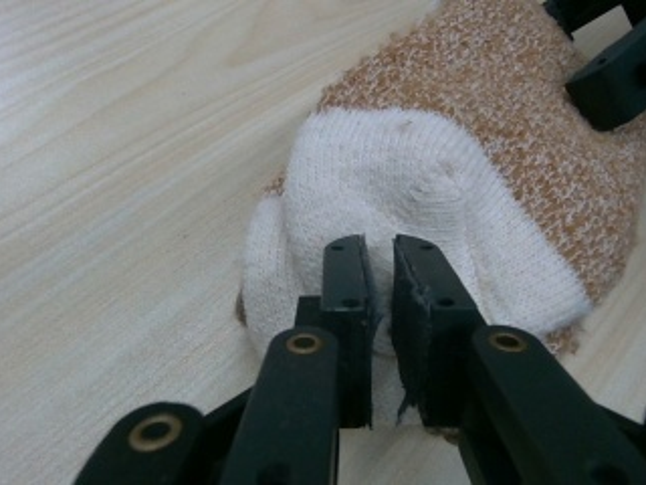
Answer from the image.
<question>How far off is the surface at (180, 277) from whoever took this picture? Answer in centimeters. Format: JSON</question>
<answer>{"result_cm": 15.0}</answer>
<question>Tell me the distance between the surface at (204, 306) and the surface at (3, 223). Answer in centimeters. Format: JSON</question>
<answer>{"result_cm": 7.3}</answer>
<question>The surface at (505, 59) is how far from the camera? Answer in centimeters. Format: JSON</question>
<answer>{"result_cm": 17.9}</answer>
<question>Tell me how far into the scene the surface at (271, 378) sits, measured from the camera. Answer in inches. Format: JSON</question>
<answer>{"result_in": 2.5}</answer>
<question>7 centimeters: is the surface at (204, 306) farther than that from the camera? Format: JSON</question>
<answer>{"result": true}</answer>
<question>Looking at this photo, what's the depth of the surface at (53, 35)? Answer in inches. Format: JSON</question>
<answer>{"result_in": 7.7}</answer>
